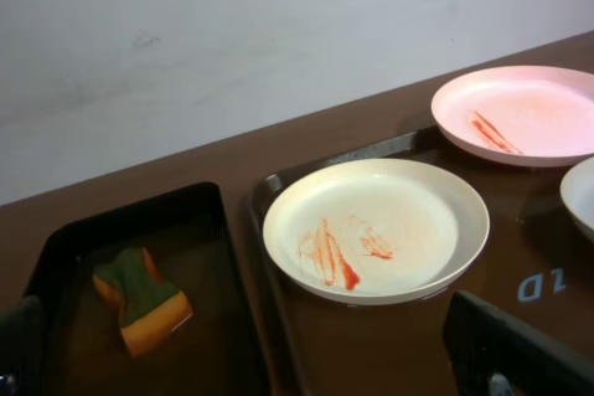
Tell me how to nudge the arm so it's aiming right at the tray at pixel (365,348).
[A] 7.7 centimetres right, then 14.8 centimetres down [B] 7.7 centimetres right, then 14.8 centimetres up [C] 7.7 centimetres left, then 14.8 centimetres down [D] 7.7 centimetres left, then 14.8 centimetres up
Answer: [A] 7.7 centimetres right, then 14.8 centimetres down
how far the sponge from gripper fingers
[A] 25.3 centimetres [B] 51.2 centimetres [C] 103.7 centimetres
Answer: [A] 25.3 centimetres
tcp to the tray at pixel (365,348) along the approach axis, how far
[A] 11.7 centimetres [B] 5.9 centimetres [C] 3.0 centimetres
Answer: [A] 11.7 centimetres
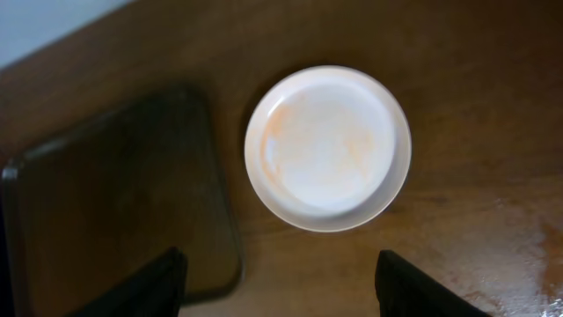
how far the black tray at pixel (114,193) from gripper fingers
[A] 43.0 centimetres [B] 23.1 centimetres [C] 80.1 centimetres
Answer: [A] 43.0 centimetres
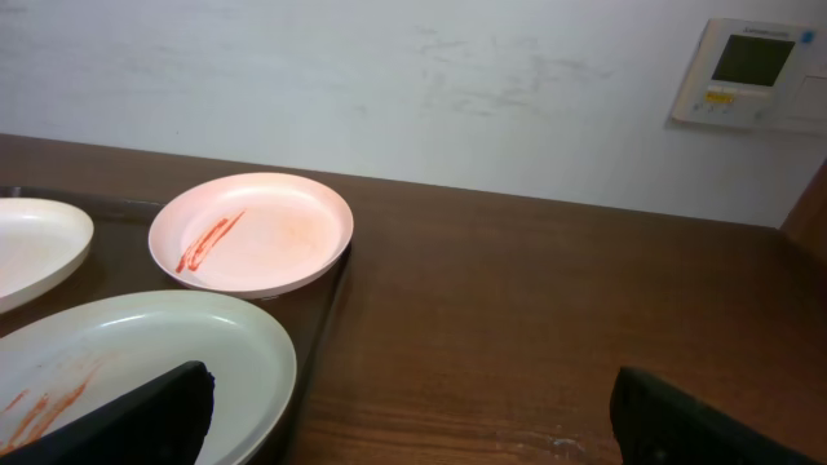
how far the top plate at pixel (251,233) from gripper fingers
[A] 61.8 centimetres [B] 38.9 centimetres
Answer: [B] 38.9 centimetres
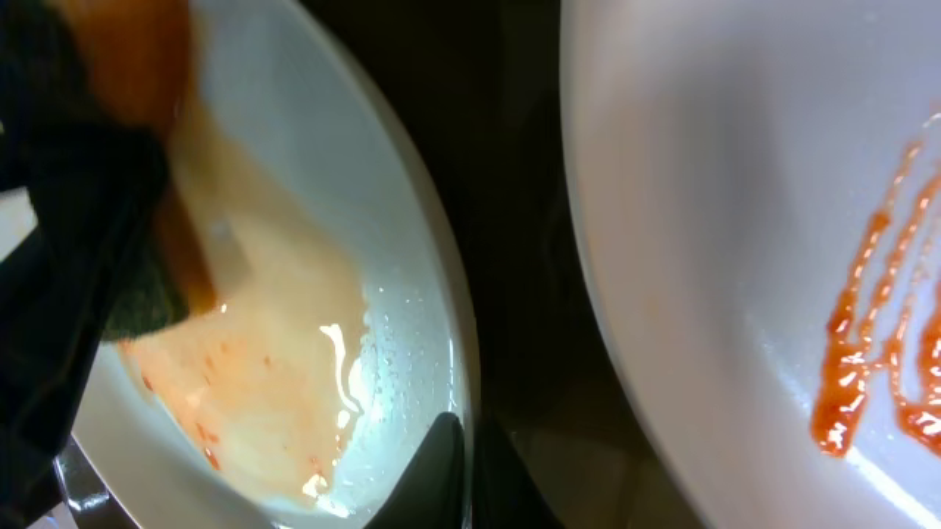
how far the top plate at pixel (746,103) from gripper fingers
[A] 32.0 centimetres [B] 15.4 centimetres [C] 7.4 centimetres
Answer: [C] 7.4 centimetres
